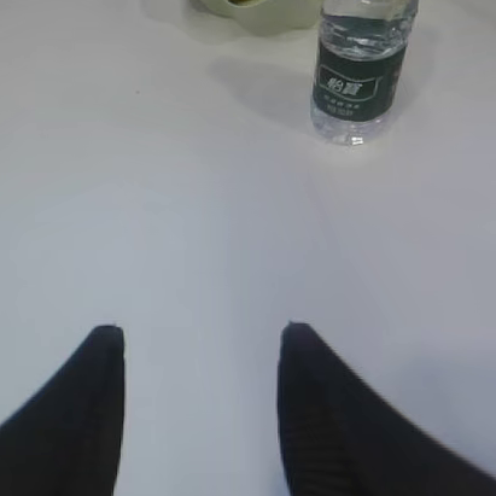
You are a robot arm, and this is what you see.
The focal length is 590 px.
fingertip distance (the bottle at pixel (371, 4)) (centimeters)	31.2
